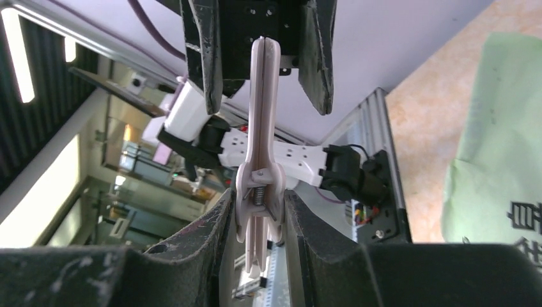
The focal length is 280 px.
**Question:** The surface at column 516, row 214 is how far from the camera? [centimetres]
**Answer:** 19.2 cm

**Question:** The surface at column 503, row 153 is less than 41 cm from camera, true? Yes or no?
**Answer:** yes

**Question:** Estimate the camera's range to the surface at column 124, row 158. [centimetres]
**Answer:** 432.9 cm

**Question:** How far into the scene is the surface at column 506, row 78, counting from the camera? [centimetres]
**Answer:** 22.4 cm

